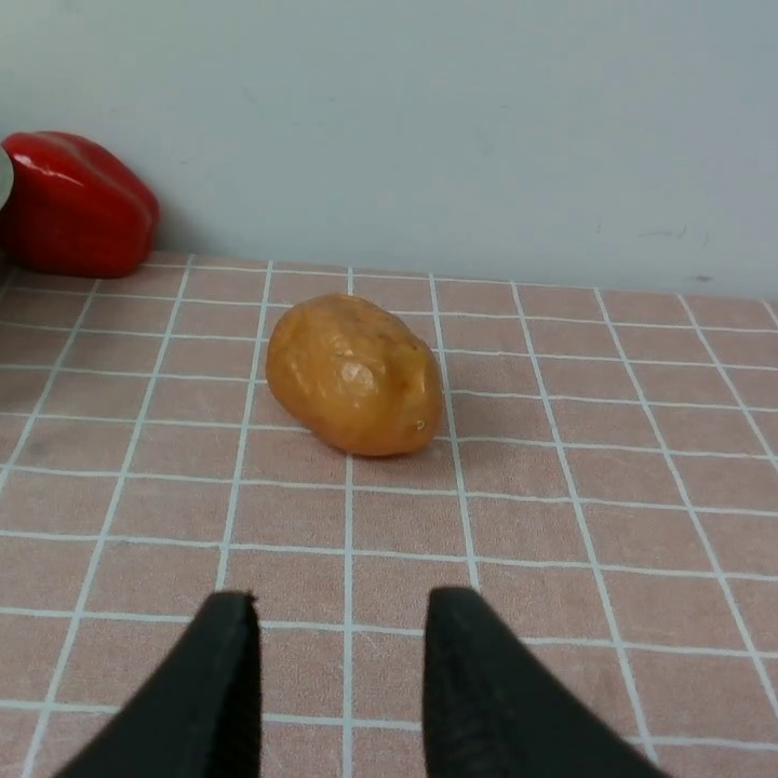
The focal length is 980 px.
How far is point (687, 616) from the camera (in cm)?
36.4
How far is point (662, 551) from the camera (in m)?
0.392
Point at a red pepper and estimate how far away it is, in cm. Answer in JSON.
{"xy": [78, 219], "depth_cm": 53.9}
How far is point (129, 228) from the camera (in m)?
0.551
